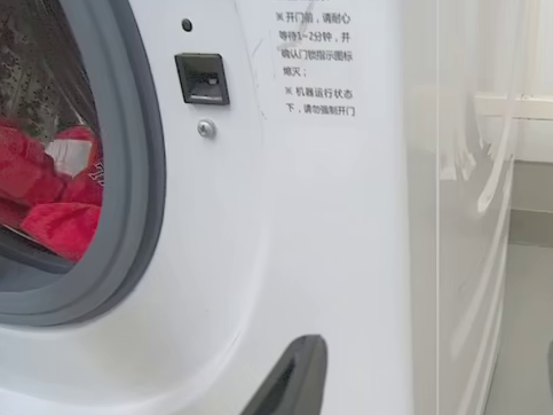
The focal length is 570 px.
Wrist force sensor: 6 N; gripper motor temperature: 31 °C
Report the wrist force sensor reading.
6 N
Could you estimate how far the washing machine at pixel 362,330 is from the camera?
0.270 meters
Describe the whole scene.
A white front-loading washing machine fills most of the view, with its round opening on the left and red fabric inside. Chinese text is printed on the front panel near the top. A dark gripper finger reaches in from the bottom edge.
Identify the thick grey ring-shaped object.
It is the rubber seal around the washing machine's door opening.
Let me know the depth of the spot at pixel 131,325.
0.376 meters
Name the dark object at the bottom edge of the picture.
It is a finger of the gripper.
